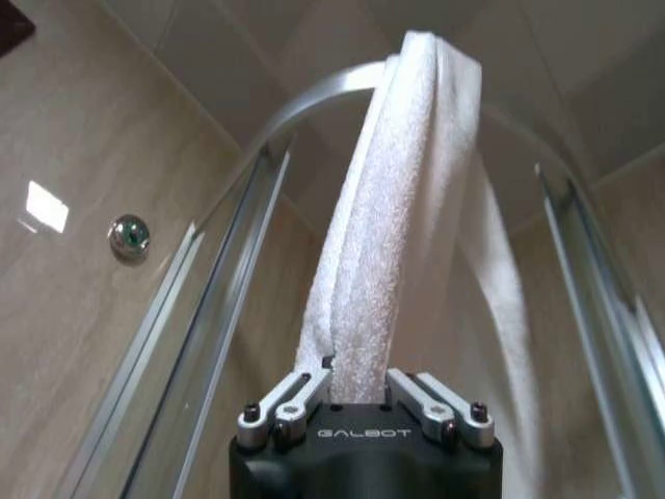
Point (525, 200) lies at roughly 1144 mm from the camera.
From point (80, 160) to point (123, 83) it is 251 mm.
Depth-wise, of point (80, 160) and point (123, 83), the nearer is point (80, 160).
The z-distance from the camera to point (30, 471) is 624 mm.
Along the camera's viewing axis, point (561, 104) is 956 mm out.
